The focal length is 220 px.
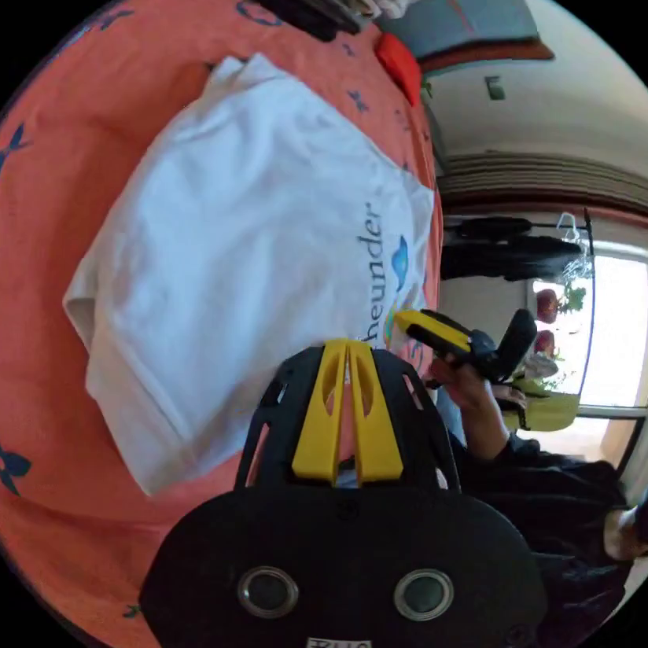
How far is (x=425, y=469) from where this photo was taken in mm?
55

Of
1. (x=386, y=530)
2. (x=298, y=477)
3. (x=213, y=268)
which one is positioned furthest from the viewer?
(x=213, y=268)

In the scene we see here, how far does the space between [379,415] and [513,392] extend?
1.23m

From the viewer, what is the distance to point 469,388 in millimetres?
243

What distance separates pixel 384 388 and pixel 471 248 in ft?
3.60

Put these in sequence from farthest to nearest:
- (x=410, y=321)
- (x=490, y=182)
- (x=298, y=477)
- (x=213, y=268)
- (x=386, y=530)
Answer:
(x=490, y=182) > (x=410, y=321) > (x=213, y=268) > (x=298, y=477) > (x=386, y=530)

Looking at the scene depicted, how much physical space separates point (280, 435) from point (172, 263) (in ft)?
0.28

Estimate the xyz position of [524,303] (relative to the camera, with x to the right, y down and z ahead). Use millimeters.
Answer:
(1247, -152, 1021)

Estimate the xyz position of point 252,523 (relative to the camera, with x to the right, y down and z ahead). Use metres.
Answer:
(-0.020, 0.049, 0.040)

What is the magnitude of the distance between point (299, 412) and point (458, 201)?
1586 mm

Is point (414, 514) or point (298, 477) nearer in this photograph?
point (414, 514)

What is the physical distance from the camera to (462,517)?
36mm

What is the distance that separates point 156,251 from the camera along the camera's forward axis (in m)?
0.08

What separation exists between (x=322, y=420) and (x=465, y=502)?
2.16 inches

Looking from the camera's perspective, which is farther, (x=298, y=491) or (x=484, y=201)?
(x=484, y=201)

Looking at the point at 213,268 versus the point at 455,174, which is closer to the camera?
the point at 213,268

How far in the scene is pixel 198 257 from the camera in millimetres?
91

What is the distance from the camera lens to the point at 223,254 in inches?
3.95

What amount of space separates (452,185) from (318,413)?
163.1cm

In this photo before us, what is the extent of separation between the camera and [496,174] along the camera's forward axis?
908 millimetres

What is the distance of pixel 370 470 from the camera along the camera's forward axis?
58 mm

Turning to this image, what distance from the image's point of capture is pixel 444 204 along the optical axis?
118.3cm

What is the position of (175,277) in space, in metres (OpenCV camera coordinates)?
(-0.065, -0.021, 0.084)
